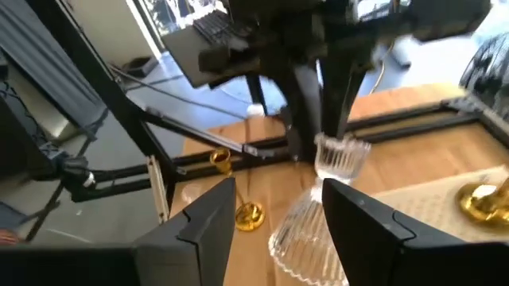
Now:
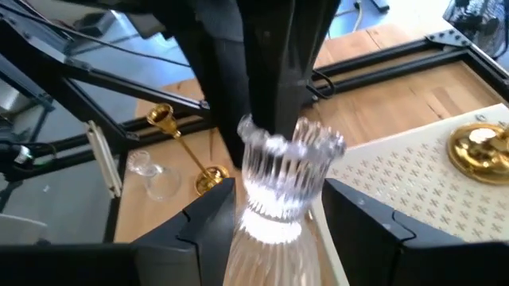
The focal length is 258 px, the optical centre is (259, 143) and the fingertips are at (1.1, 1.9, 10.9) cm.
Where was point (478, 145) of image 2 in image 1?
[480, 200]
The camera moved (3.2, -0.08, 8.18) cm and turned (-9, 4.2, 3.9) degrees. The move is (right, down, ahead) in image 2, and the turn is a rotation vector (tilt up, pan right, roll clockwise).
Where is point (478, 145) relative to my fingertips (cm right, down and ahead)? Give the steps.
In image 1: (480, 200)
Lens distortion: small
Without the rotation = (480, 200) rotated by (9, -4.2, -3.9) degrees = (448, 143)
Disparity in x = 448 - 478 = -30 px
Pixels from centre = 448 - 259 = 189 px
Depth = (focal length * move right - pixels from centre * move ahead) / disparity = (258 * 3.2 - 189 * 8.18) / (-30) = (825.6 - 1546.02) / (-30) = -720.42 / (-30) = 24.0 cm
Right of the camera: about 20.7 cm
Down from the camera: about 0.2 cm
From the fingertips = (right, down, depth) - fingertips = (20.7, 0.2, 24.0) - (1.1, 1.9, 10.9) = (19.6, -1.7, 13.1) cm
Would the fingertips close on that exact spot? no
